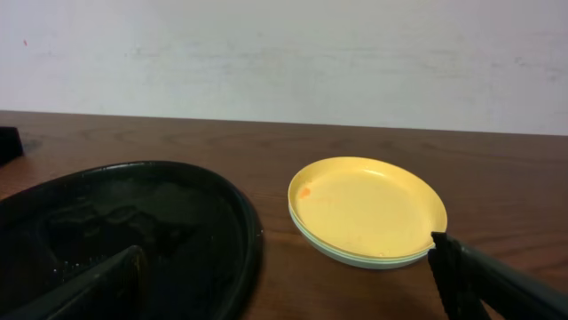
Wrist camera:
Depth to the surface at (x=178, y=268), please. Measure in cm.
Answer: 29.5
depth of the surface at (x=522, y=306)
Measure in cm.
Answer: 6.1
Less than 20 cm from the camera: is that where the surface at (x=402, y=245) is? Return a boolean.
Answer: false
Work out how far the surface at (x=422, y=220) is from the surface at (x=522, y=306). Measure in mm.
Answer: 311
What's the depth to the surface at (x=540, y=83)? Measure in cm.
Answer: 52.9
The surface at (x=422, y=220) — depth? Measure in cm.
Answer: 34.6
